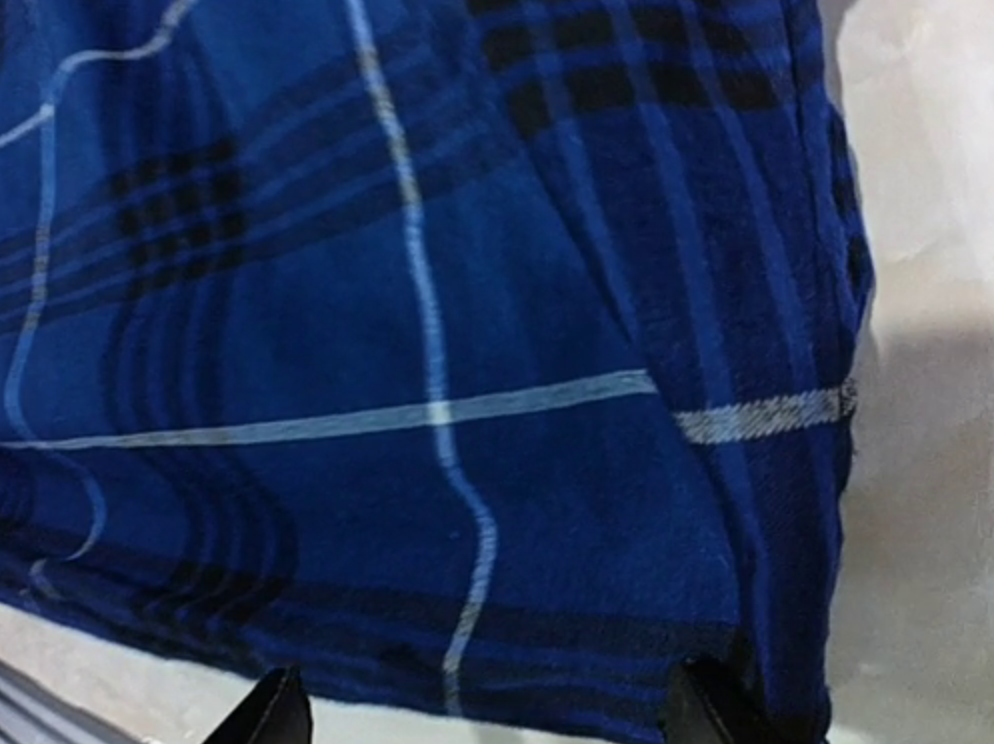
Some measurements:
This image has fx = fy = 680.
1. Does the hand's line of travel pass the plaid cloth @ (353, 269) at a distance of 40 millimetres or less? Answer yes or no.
no
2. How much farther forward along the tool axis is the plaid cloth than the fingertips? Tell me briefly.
About 59 millimetres.
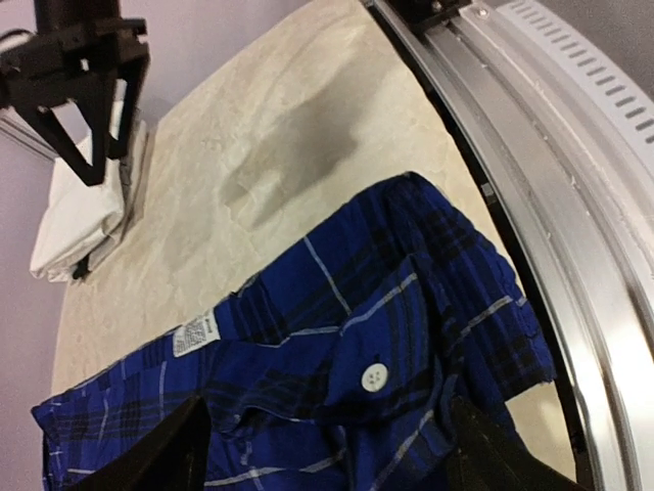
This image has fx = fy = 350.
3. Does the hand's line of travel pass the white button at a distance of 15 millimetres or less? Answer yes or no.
no
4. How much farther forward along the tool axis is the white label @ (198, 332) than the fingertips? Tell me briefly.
About 132 millimetres.
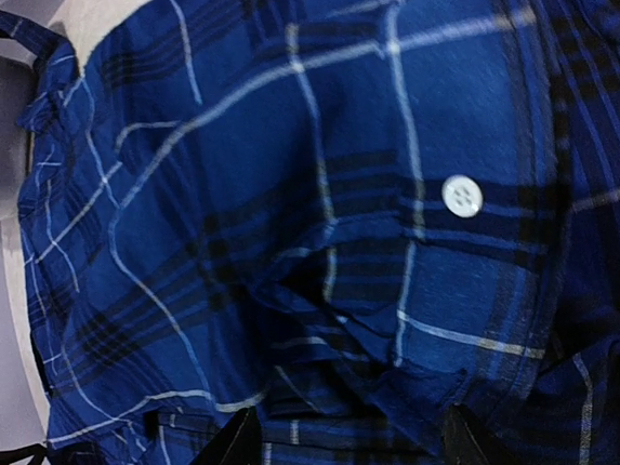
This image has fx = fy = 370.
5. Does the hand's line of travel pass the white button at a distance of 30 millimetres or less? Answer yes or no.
no
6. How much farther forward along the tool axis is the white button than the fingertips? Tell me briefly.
About 44 millimetres.
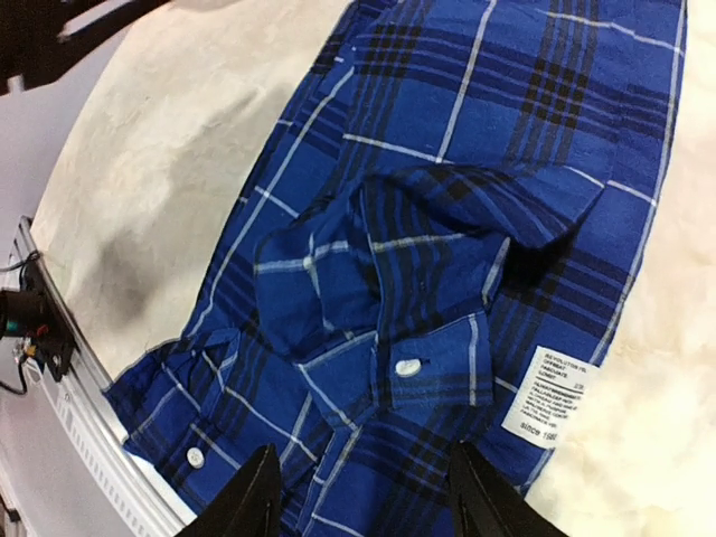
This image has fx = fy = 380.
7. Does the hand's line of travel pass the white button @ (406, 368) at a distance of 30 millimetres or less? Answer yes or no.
no
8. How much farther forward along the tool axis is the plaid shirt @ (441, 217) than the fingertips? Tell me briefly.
About 72 millimetres.
